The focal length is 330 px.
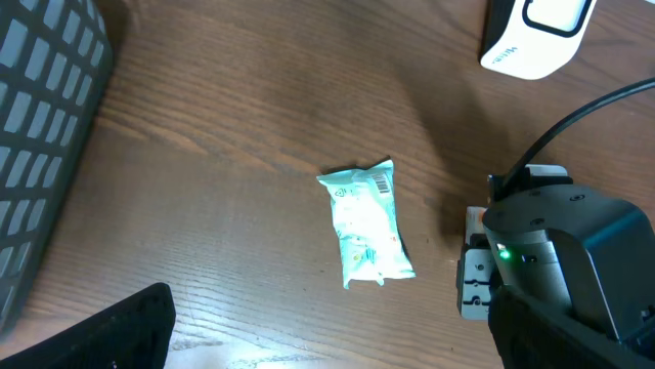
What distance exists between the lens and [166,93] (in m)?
0.338

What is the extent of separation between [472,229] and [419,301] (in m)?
0.102

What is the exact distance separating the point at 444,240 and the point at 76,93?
38.8 cm

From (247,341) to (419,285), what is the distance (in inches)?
7.68

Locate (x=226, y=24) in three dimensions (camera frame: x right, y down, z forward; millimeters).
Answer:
(-110, -172, 352)

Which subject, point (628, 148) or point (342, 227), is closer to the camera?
point (342, 227)

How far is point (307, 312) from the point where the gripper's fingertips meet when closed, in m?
0.277

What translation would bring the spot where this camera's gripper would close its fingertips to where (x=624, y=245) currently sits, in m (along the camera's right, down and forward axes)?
(0.129, -0.008, 0.048)

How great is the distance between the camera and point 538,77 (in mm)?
403

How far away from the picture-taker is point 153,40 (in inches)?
13.33

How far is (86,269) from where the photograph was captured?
1.042ft

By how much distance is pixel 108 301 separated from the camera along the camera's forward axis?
0.319 m

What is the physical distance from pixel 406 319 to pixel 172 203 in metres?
0.280

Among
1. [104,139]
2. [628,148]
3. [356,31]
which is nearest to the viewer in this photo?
[104,139]

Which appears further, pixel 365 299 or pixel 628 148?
pixel 628 148

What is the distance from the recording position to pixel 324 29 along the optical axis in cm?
37.1

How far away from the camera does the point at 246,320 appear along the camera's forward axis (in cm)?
34.1

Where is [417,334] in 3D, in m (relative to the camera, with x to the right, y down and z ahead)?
(0.098, 0.167, 0.372)

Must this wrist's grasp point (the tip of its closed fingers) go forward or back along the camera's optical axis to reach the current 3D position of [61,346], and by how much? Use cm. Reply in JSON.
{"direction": "back", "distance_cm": 3.4}

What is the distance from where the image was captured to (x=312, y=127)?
0.363m

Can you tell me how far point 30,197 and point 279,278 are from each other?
222 millimetres

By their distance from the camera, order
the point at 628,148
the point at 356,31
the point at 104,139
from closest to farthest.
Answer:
1. the point at 104,139
2. the point at 356,31
3. the point at 628,148

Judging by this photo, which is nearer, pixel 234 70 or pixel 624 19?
pixel 234 70

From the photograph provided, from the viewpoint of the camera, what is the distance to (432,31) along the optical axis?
0.393 metres

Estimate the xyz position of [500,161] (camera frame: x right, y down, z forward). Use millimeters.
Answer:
(207, -29, 401)

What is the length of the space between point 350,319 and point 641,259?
26.8 centimetres

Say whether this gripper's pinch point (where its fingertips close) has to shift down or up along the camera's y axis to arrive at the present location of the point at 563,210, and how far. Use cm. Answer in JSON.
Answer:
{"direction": "up", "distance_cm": 2.1}
